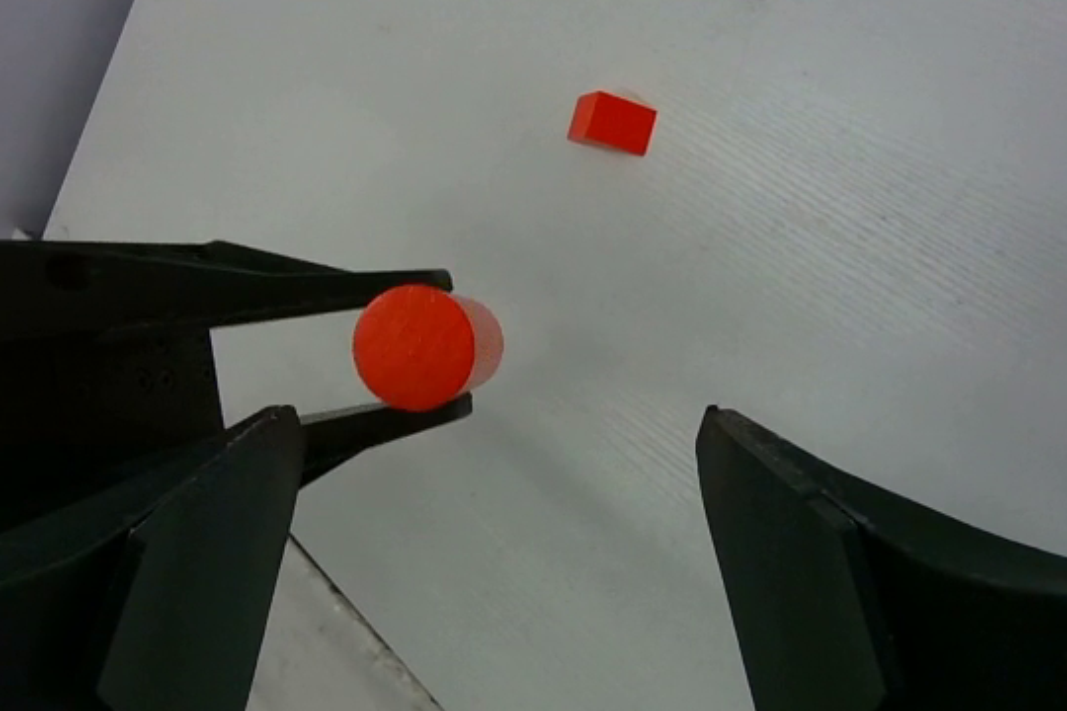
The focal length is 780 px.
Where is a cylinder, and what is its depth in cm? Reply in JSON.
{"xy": [425, 348], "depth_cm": 15.2}
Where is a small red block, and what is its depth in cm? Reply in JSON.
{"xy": [611, 121], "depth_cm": 40.7}
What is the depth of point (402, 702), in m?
0.486
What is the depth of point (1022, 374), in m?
0.324
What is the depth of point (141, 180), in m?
0.641
